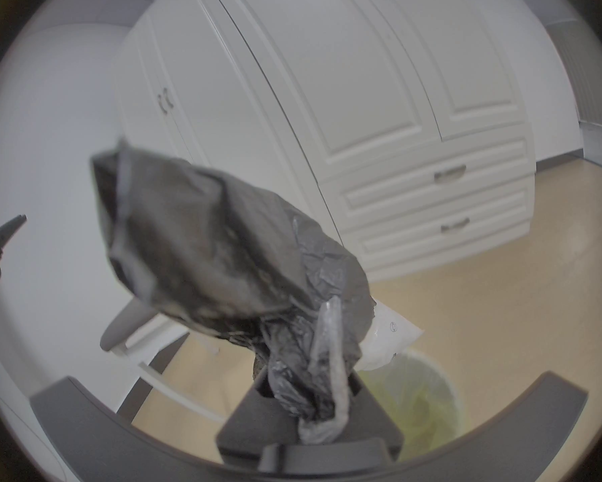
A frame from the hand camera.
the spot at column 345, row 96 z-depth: 38.5 cm
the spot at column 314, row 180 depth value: 52.8 cm
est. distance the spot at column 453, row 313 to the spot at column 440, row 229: 27.5 cm
